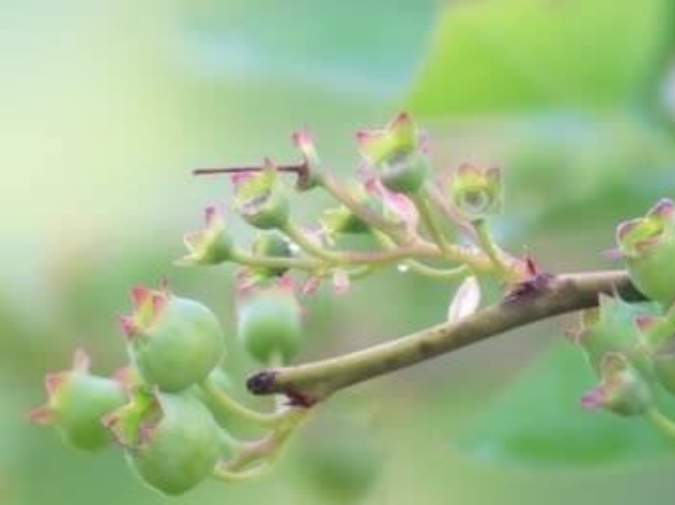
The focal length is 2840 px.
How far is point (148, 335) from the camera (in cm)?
21.5
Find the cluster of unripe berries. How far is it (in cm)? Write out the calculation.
Location: (169, 385)
Edge pixels: (75, 448), (295, 299)
Apparent span = sqrt((295 - 75)**2 + (448 - 299)**2) = 266 px
True span ~ 2.0 cm
Distance from the camera = focal length * true span / apparent span = 2840 * 2.0 / 266 = 21.4 cm
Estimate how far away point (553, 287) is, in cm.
21.6
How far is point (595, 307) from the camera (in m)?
0.218
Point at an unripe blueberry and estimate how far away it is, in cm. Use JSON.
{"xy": [167, 439], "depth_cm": 21.5}
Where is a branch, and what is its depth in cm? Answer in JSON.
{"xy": [620, 282], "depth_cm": 21.9}
